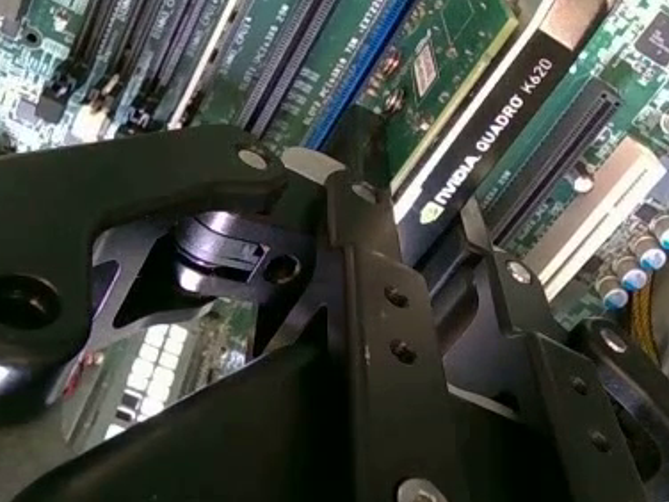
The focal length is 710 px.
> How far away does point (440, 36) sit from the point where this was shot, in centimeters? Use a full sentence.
In camera coordinates, point (440, 36) has a depth of 14.5 centimeters.
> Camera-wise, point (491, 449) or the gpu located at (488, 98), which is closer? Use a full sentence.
Of the two, point (491, 449) and the gpu located at (488, 98), the one nearest the camera is point (491, 449).
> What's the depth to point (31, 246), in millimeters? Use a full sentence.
In camera coordinates, point (31, 246) has a depth of 73 millimeters.
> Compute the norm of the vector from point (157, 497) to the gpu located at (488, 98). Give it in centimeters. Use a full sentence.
A straight line from point (157, 497) to the gpu located at (488, 98) would be 8.3 centimeters long.
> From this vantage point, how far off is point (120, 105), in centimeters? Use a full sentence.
Point (120, 105) sits 19.3 centimeters from the camera.
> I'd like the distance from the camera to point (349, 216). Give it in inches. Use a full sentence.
Point (349, 216) is at a depth of 4.3 inches.
